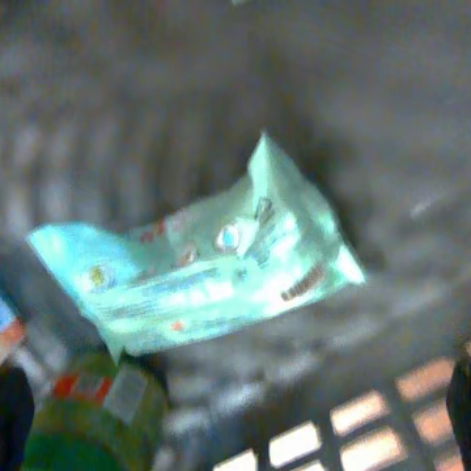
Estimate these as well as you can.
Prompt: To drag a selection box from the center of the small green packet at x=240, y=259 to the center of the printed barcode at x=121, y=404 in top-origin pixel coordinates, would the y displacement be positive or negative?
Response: Positive.

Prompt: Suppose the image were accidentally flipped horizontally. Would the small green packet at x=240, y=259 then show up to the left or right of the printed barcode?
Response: Left.

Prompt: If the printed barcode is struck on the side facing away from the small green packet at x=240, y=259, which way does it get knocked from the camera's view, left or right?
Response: Right.

